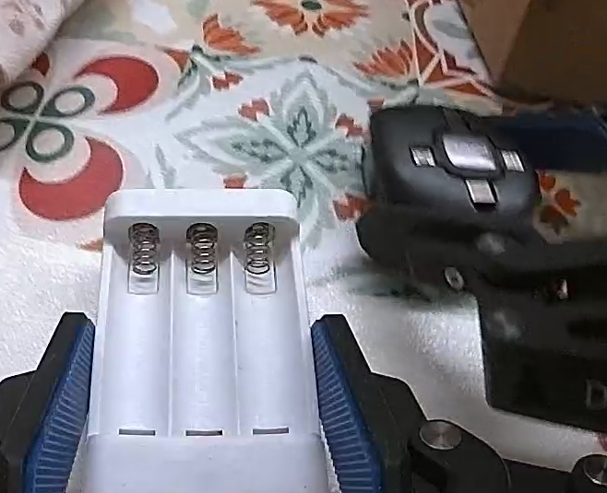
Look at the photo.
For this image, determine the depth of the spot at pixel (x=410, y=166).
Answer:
0.154 metres.
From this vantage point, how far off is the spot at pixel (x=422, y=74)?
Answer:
0.225 metres.
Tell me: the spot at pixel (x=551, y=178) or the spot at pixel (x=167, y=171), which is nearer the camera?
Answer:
The spot at pixel (x=167, y=171).
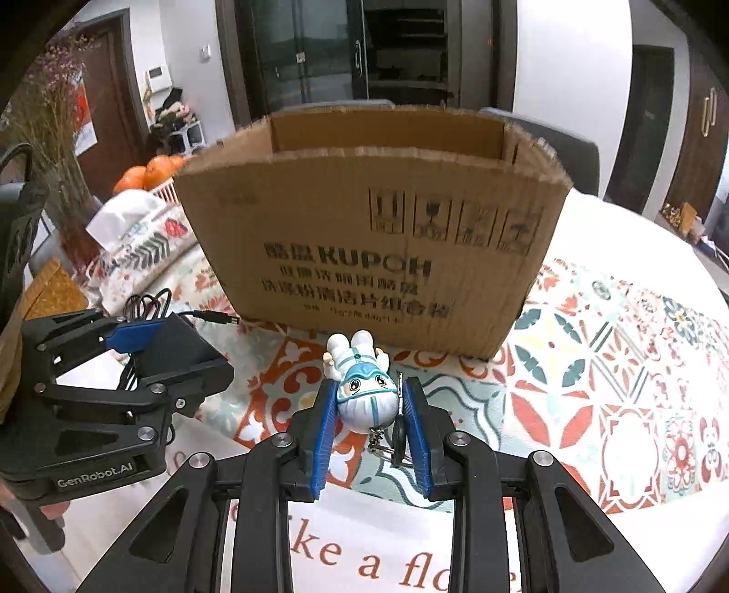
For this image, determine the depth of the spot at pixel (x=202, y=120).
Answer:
1.293 metres.
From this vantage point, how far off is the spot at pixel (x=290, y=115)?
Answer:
0.216 metres.
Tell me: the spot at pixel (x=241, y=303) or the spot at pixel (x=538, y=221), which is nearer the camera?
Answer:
The spot at pixel (x=538, y=221).
